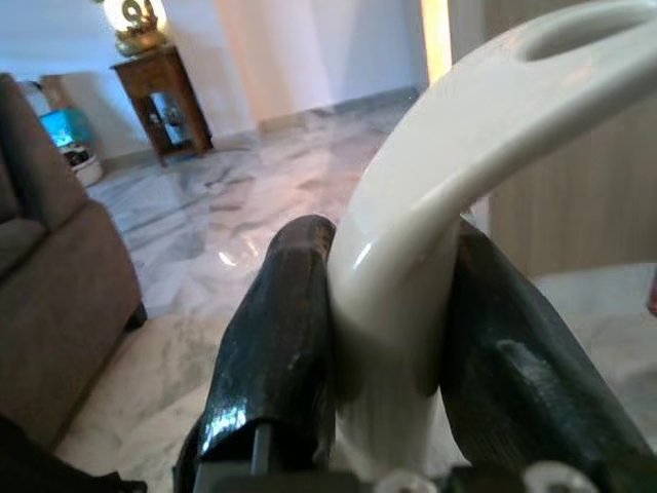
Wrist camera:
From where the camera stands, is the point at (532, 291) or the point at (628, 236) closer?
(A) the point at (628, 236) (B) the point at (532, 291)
B

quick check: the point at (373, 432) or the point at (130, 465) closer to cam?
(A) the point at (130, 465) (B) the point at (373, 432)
B

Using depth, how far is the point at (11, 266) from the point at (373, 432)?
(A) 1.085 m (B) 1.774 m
A

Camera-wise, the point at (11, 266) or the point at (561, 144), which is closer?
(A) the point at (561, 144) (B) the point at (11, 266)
A

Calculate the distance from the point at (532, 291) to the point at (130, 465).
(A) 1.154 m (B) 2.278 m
A

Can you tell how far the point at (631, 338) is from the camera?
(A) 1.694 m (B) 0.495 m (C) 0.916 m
C

